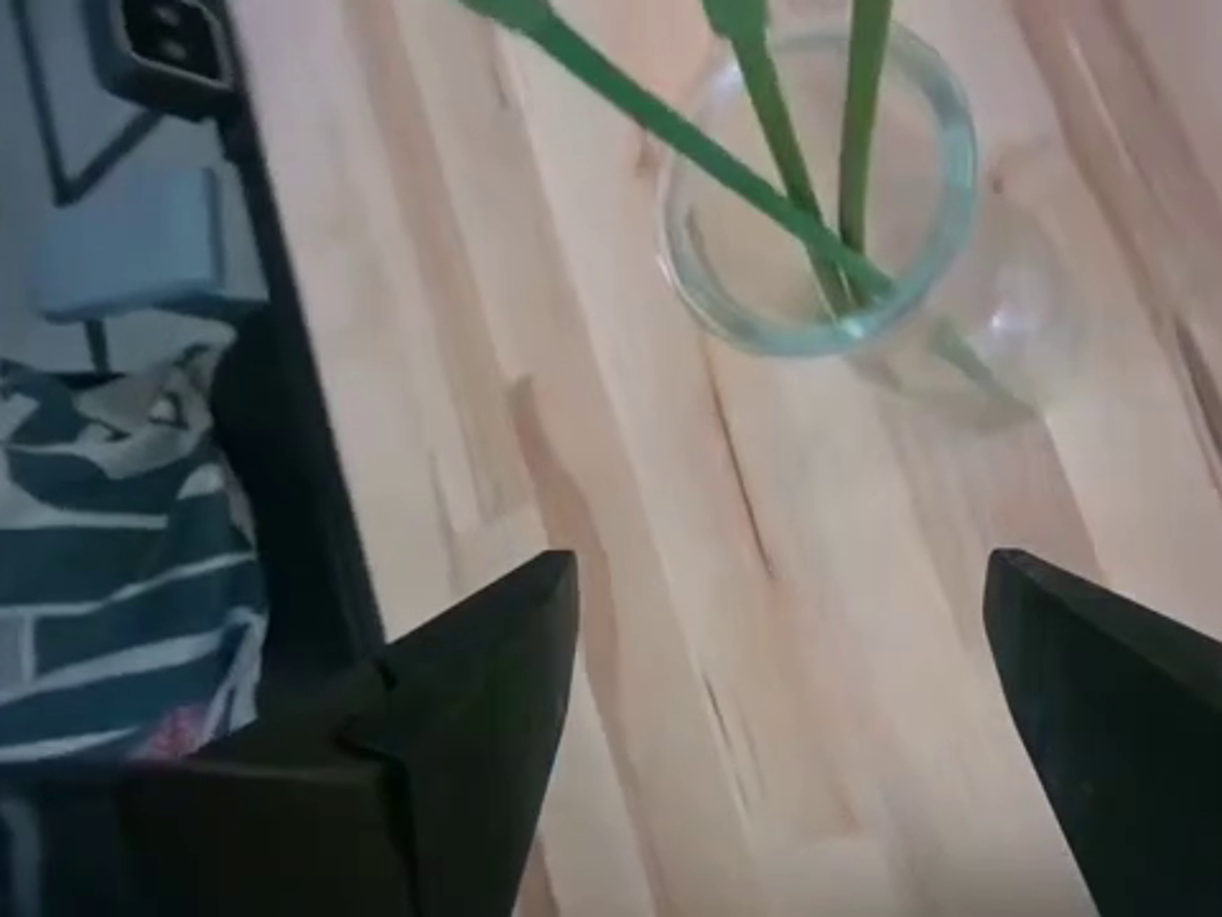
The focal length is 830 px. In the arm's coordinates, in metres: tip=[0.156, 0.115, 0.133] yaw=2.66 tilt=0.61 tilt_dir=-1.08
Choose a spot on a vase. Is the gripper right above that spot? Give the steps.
Vase: pixel (963, 340)
Where the gripper would land: (1032, 501)
Offset right in the image ~ -0.021 m
Offset up in the image ~ 0.050 m
Image right, in the arm's axes = (cos(yaw), sin(yaw)) = (cos(2.66), sin(2.66)) = (-0.886, 0.463)
Image up, in the arm's axes = (-sin(yaw), cos(yaw)) = (-0.463, -0.886)
Move = offset right * image right + offset up * image up = -0.021 * (-0.886, 0.463) + 0.050 * (-0.463, -0.886) = (-0.005, -0.054) m
Target = tip + move = (0.156, 0.115) + (-0.005, -0.054) = (0.151, 0.061) m
Distance to move = sqrt((-0.005)**2 + (-0.054)**2) = 0.054 m
Lined up (within 0.02 m)? 0.054 >= 0.02, so no
